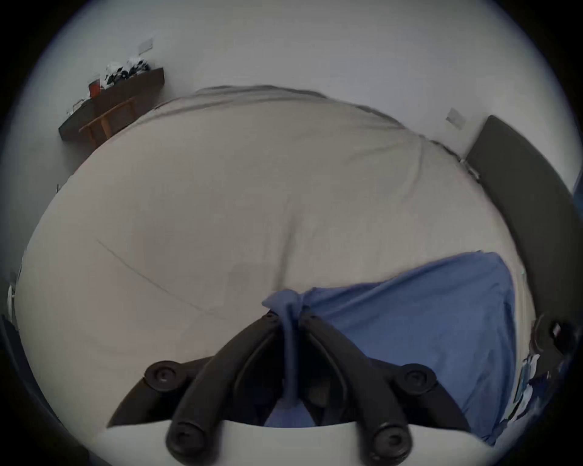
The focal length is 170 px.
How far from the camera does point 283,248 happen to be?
0.20 m

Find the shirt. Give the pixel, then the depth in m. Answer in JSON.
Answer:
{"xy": [425, 308], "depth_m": 0.156}

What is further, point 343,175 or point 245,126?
point 245,126

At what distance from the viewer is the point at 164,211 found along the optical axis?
0.659 feet

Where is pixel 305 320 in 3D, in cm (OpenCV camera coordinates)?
(0.7, 4.8, 8.8)

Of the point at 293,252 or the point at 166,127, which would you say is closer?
the point at 293,252

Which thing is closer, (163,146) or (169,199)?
(169,199)

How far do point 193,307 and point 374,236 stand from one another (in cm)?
24.0

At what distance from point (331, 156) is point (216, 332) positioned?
360 millimetres

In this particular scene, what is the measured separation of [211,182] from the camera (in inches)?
9.57

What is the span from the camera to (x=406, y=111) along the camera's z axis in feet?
2.38

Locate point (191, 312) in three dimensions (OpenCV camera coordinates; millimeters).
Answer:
(-98, 77, 140)

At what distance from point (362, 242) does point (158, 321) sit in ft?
0.85

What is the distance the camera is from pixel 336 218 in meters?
0.23

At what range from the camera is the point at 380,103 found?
0.74 meters

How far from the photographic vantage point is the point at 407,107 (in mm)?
699

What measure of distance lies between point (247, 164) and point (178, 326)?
26.1 cm

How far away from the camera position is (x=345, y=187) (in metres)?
0.28
